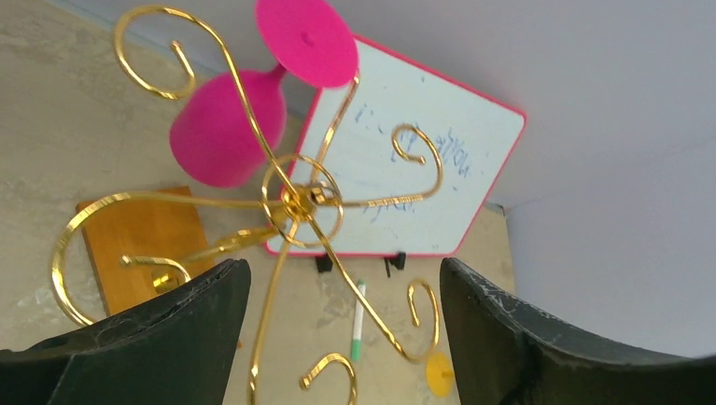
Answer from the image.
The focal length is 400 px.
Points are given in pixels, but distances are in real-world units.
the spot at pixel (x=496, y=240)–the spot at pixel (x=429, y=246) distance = 0.334 m
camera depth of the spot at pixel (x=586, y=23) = 0.519 m
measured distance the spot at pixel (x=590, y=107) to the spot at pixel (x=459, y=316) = 0.705 m
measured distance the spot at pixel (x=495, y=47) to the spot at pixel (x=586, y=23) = 0.117 m
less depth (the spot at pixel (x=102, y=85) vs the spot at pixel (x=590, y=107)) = the spot at pixel (x=102, y=85)
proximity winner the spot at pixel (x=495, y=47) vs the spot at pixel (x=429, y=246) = the spot at pixel (x=495, y=47)
